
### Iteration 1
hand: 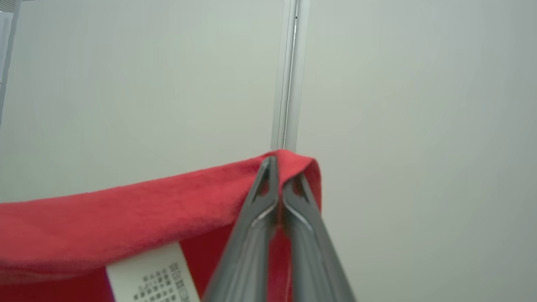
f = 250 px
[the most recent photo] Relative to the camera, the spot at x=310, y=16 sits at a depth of 68.8 cm.

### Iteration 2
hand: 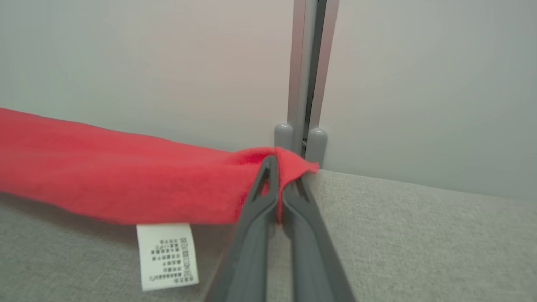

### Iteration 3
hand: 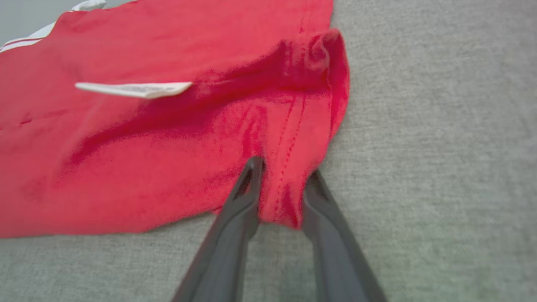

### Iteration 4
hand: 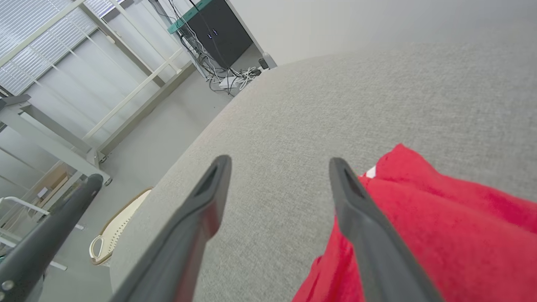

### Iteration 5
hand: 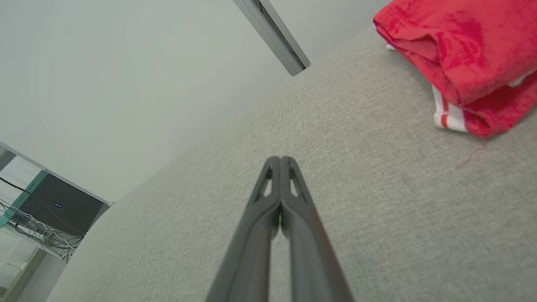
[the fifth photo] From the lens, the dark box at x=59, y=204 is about 175.9 cm away.
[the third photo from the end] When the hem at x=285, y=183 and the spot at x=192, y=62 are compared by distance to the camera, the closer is the hem at x=285, y=183.
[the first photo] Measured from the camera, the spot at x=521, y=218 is 55.0 cm away.
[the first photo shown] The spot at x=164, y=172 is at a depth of 75.4 cm.
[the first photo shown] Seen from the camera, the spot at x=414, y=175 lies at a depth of 61.4 cm.
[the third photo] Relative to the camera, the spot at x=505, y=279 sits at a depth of 6.7 cm.
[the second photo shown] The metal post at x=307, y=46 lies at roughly 41.9 cm from the camera.
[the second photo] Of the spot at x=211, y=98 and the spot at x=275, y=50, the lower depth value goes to the spot at x=275, y=50.
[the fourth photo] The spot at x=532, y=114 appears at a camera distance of 15.2 cm.
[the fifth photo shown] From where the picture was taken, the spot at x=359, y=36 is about 34.3 cm away.
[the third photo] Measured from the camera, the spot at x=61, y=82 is 19.7 cm away.
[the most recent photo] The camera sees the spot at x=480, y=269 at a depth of 10.5 cm.
